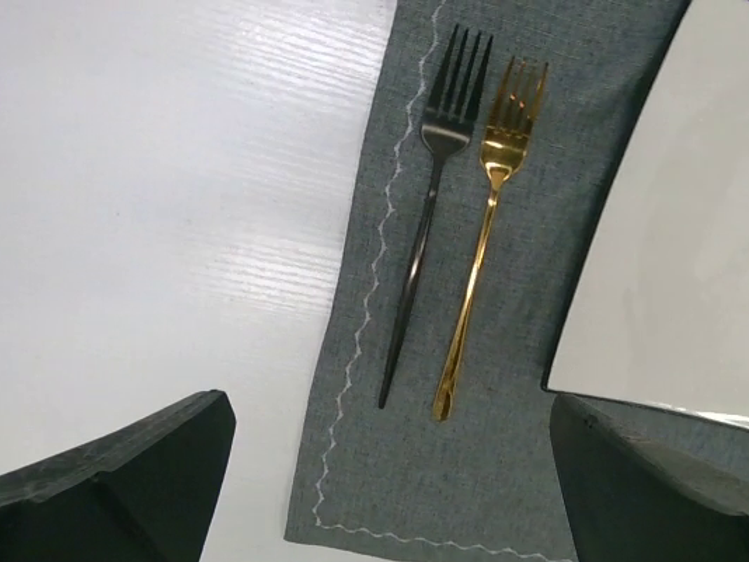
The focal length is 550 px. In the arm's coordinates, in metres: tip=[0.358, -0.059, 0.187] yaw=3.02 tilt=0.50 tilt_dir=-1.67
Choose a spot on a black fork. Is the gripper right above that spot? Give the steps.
Black fork: at (453, 101)
Going straight down, the gripper lands at: (405, 252)
Offset right in the picture ≈ 0.024 m
Offset up in the picture ≈ 0.081 m
Picture right, in the arm's axes = (cos(yaw), sin(yaw)) = (cos(3.02), sin(3.02)) = (-0.993, 0.121)
Picture up, in the arm's axes = (-sin(yaw), cos(yaw)) = (-0.121, -0.993)
Move = offset right * picture right + offset up * picture up = 0.024 * (-0.993, 0.121) + 0.081 * (-0.121, -0.993) = (-0.034, -0.078) m
Goal = tip + move = (0.358, -0.059) + (-0.034, -0.078) = (0.324, -0.137) m
Distance to move = sqrt((-0.034)^2 + (-0.078)^2) = 0.085 m
Lined up (within 0.02 m)? 0.085 >= 0.02, so no
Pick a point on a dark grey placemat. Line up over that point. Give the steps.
Dark grey placemat: at (394, 484)
Going straight down, the gripper lands at: (405, 252)
Offset right in the picture ≈ -0.007 m
Offset up in the picture ≈ -0.163 m
Picture right, in the arm's axes = (cos(yaw), sin(yaw)) = (cos(3.02), sin(3.02)) = (-0.993, 0.121)
Picture up, in the arm's axes = (-sin(yaw), cos(yaw)) = (-0.121, -0.993)
Move = offset right * picture right + offset up * picture up = -0.007 * (-0.993, 0.121) + (-0.163) * (-0.121, -0.993) = (0.027, 0.161) m
Goal = tip + move = (0.358, -0.059) + (0.027, 0.161) = (0.385, 0.102) m
Distance to move = sqrt(0.027^2 + 0.161^2) = 0.163 m
Lined up before the move (within 0.02 m)? 0.163 >= 0.02, so no
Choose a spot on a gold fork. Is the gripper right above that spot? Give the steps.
Gold fork: at (516, 105)
Going straight down, the gripper lands at: (405, 252)
Offset right in the picture ≈ 0.057 m
Offset up in the picture ≈ 0.078 m
Picture right, in the arm's axes = (cos(yaw), sin(yaw)) = (cos(3.02), sin(3.02)) = (-0.993, 0.121)
Picture up, in the arm's axes = (-sin(yaw), cos(yaw)) = (-0.121, -0.993)
Move = offset right * picture right + offset up * picture up = 0.057 * (-0.993, 0.121) + 0.078 * (-0.121, -0.993) = (-0.066, -0.071) m
Goal = tip + move = (0.358, -0.059) + (-0.066, -0.071) = (0.292, -0.130) m
Distance to move = sqrt((-0.066)^2 + (-0.071)^2) = 0.097 m
Lined up (within 0.02 m)? 0.097 >= 0.02, so no
